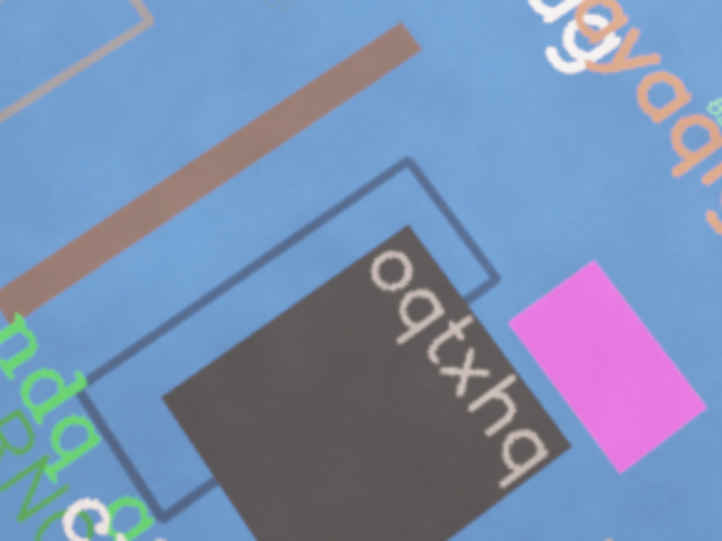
what depth is point 323,500 at
Measure in m.

The camera is 0.248 m from point 323,500.

Depth of point 688,373 from the viewer? Measure in m.

It's 0.260 m away.

Give the 3D distance separating point 58,475 and point 700,296. Measure in m.

About 0.154 m, straight-line.

What's the depth of point 55,296 in this frame? Measure in m.

Looks like 0.250 m.

At what distance from the camera does point 700,296 appear? Measure in m.

Point 700,296 sits about 0.263 m away.

